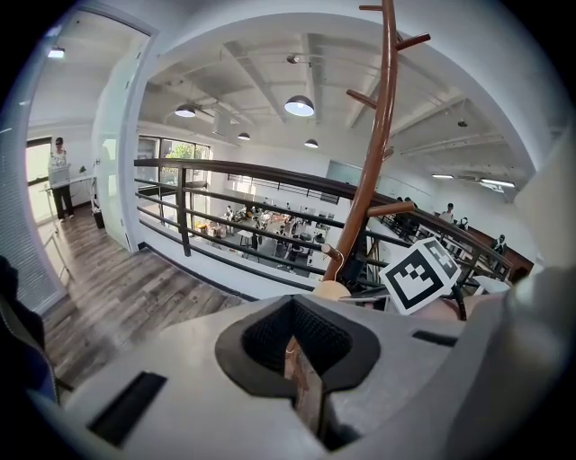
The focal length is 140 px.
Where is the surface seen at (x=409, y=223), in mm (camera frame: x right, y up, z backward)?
(3952, 166, -3573)

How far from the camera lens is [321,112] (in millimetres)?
4232

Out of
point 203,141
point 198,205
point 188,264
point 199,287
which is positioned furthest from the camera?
point 198,205

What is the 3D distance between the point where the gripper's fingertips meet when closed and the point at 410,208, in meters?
0.219

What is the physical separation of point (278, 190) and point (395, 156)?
19.747 ft

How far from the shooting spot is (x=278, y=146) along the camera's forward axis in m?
5.908

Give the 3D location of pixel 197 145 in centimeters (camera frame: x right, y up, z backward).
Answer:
(-404.7, 366.6, -481.0)

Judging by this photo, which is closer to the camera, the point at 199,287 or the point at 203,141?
the point at 199,287

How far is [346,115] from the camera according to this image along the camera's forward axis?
4.035 m

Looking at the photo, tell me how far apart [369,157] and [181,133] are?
6.041 m

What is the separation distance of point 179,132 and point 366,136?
24.636 ft

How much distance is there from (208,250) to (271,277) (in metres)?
0.682

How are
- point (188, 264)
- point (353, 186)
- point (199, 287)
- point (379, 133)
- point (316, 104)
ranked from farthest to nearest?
point (316, 104) > point (188, 264) > point (199, 287) > point (353, 186) > point (379, 133)

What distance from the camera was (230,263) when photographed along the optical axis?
1.048m

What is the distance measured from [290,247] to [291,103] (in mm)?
4598

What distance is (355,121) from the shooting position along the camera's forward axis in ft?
14.212

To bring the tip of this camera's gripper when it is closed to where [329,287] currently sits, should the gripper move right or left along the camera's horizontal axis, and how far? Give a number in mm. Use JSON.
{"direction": "right", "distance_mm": 81}

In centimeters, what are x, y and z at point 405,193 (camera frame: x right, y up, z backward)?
(585.4, 175.1, -548.6)

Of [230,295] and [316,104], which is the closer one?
[230,295]

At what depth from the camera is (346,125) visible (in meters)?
4.816

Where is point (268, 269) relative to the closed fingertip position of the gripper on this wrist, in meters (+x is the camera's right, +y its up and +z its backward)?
(-0.194, -0.331, -1.100)

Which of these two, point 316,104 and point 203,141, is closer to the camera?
point 316,104

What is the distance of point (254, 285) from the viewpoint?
1.081 meters

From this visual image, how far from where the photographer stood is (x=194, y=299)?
85.9cm

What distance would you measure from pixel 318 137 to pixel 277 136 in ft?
6.197

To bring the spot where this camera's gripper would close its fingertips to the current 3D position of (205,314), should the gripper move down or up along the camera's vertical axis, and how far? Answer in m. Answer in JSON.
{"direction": "down", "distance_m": 0.562}

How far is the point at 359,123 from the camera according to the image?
4.348m
